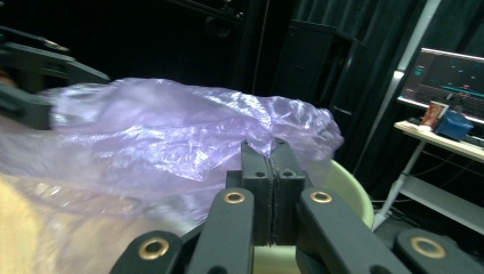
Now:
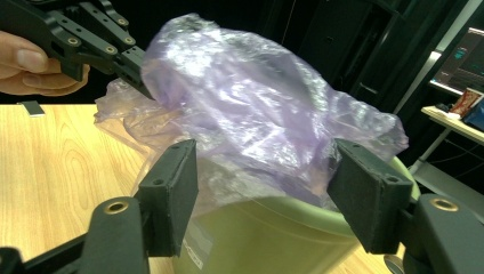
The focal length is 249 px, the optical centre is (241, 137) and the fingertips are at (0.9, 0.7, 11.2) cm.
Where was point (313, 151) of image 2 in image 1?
[225, 179]
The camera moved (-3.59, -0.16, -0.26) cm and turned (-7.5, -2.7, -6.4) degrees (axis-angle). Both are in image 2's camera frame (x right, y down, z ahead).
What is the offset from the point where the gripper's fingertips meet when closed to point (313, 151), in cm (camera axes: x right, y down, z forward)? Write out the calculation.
Same point in image 1: (225, 179)
Lens distortion: small
Without the rotation = (225, 179) rotated by (7.5, 2.7, 6.4) degrees = (234, 145)
Parallax in x = 234 - 313 = -79 px
Pixels from centre = 234 - 241 = -7 px
Depth = (focal length * move right - pixels from centre * move ahead) / parallax = (249 * (-3.59) - (-7) * (-0.26)) / (-79) = (-893.91 - 1.82) / (-79) = -895.73 / (-79) = 11.3 cm
Right of the camera = (x - centre x) * depth / focal length = (313 - 241) * 11.3 / 249 = 3.3 cm
Down from the camera = (y - centre y) * depth / focal length = (151 - 137) * 11.3 / 249 = 0.6 cm
Offset = (right, down, depth) - fingertips = (3.3, 0.6, 11.3) - (0.9, 0.7, 11.2) = (2.4, -0.1, 0.1) cm
If I closed now, would that point be between the fingertips? maybe
